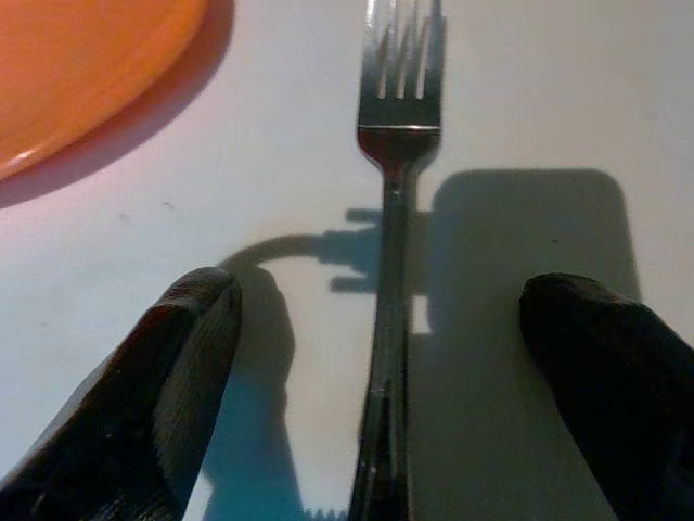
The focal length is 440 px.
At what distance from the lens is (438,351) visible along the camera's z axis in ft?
0.34

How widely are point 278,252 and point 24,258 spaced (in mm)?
70

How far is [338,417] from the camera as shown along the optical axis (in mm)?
96

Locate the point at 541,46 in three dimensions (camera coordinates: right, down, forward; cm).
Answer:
(6.5, -7.0, 14.7)

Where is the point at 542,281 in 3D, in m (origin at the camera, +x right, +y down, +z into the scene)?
(0.043, 0.006, 0.096)

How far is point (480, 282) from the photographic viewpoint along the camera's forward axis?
0.11 meters

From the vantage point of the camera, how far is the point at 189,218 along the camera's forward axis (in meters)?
0.12

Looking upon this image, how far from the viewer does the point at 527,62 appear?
14.4 cm

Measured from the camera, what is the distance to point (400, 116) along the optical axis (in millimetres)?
135

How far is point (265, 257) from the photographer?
0.385ft

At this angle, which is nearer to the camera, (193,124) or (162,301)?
(162,301)

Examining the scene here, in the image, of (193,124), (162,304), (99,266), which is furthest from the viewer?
(193,124)

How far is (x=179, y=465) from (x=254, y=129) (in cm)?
10.0

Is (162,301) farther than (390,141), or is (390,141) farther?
(390,141)

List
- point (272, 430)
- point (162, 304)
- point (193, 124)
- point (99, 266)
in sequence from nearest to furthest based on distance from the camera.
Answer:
point (162, 304)
point (272, 430)
point (99, 266)
point (193, 124)

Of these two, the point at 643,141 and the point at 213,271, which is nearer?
the point at 213,271

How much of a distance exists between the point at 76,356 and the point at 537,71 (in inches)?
6.16

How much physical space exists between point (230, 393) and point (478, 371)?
0.189ft

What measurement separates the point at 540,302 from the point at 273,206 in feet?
0.24

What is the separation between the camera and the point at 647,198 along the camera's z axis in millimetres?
120

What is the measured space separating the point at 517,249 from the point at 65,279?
12.0 centimetres

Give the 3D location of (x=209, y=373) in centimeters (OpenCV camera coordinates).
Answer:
(-2.5, 2.1, 8.0)

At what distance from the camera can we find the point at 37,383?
0.10 m
